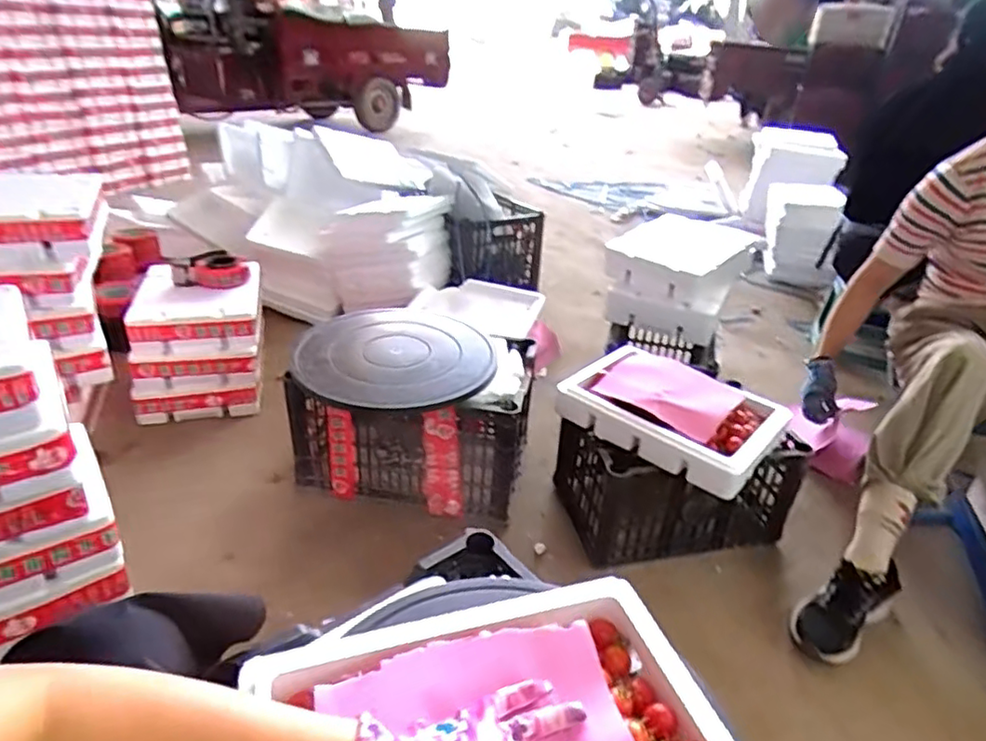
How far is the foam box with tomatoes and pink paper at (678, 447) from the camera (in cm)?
115.2
